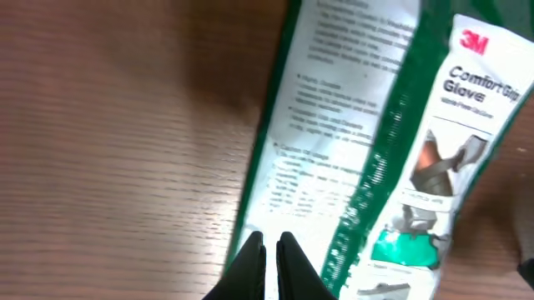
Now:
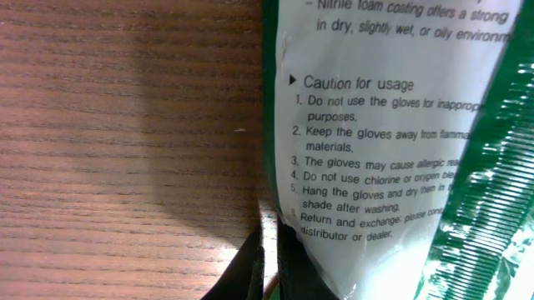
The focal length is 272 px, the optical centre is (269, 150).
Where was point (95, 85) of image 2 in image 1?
[213, 155]
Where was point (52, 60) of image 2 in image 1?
[194, 141]
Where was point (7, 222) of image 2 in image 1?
[134, 229]
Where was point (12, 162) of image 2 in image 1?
[151, 193]
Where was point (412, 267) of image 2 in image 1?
[370, 263]
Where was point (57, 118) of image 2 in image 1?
[186, 170]
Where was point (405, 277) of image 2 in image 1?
[367, 270]
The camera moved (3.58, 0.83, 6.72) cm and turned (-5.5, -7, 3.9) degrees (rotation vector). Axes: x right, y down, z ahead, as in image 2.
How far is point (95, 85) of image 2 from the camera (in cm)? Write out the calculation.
Same point in image 1: (213, 155)
Lens distortion: small
Corrected for the turn = (213, 155) rotated by (5.5, 7, -3.9) degrees = (246, 132)
Parallax in x = 246 - 95 = 151 px
Pixels from centre = 246 - 269 = -23 px
Depth = (focal length × move right - pixels from centre × move ahead) / parallax = (272 × 3.58 - (-23) × 6.72) / 151 = (973.76 - (-154.56)) / 151 = 1128.32 / 151 = 7.5 cm
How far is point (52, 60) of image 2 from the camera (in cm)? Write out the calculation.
Same point in image 1: (194, 141)
Lens distortion: small
Corrected for the turn = (194, 141) rotated by (5.5, 7, -3.9) degrees = (227, 119)
Parallax in x = 227 - 52 = 175 px
Pixels from centre = 227 - 269 = -42 px
Depth = (focal length × move right - pixels from centre × move ahead) / parallax = (272 × 3.58 - (-42) × 6.72) / 175 = (973.76 - (-282.24)) / 175 = 1256 / 175 = 7.2 cm
